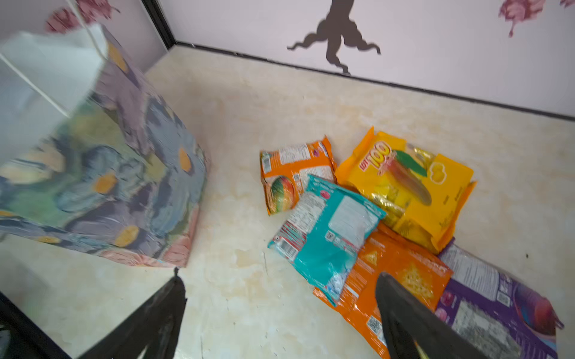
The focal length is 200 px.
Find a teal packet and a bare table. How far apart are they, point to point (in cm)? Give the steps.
Teal packet: pixel (326, 229), depth: about 31.2 cm
Bare table: pixel (243, 192), depth: about 40.5 cm
Gap in the image plane: about 15.3 cm
Depth gap = 40.5 - 31.2 = 9.3 cm
Total distance = sqrt(gap in the image plane^2 + depth gap^2) = sqrt(15.3^2 + 9.3^2) = 17.9 cm
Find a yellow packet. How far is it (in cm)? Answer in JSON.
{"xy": [404, 186], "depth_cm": 31.5}
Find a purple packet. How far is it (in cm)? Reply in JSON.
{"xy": [482, 295], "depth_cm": 25.8}
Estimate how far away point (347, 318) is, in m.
0.280
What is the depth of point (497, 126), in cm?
42.3
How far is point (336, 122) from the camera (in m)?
0.471
